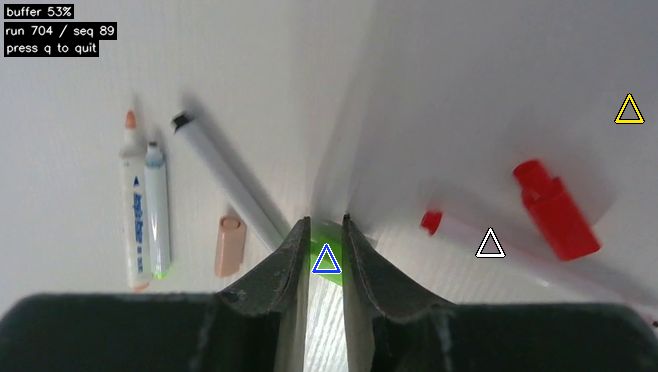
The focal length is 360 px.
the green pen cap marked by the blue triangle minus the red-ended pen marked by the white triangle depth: 2 cm
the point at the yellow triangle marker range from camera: 10 cm
